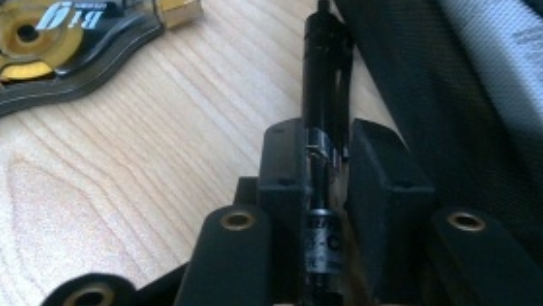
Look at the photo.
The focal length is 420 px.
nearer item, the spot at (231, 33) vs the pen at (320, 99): pen at (320, 99)
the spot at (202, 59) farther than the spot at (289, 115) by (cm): 2.0
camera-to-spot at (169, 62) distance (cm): 13.8
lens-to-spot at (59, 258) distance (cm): 11.1
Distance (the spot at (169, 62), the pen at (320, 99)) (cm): 5.8
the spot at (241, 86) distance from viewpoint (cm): 13.4
